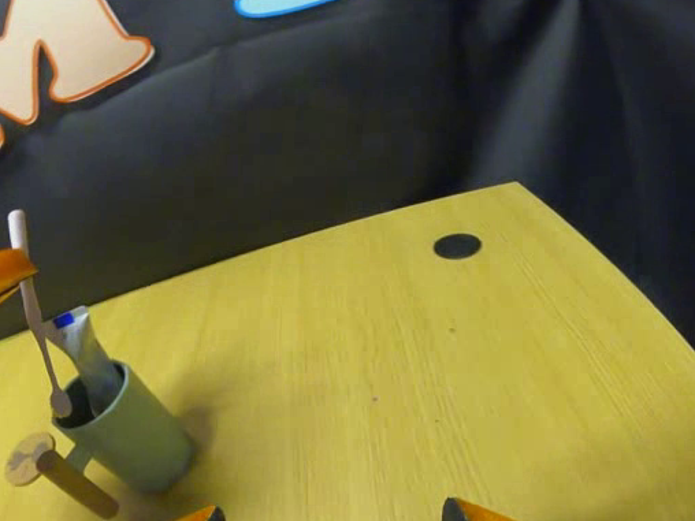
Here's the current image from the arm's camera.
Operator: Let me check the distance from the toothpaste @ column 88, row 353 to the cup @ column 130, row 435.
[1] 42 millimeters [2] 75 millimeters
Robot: 2
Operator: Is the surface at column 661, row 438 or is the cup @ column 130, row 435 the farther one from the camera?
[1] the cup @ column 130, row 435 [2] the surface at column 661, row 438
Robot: 1
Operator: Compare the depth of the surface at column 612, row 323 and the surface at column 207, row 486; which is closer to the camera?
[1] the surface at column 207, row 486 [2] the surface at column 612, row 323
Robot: 1
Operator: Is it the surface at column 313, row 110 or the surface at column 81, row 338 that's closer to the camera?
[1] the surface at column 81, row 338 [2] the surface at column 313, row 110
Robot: 1
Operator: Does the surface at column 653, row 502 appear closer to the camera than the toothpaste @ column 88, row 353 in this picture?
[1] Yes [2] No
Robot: 1
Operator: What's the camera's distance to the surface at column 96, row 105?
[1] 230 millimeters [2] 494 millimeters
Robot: 2
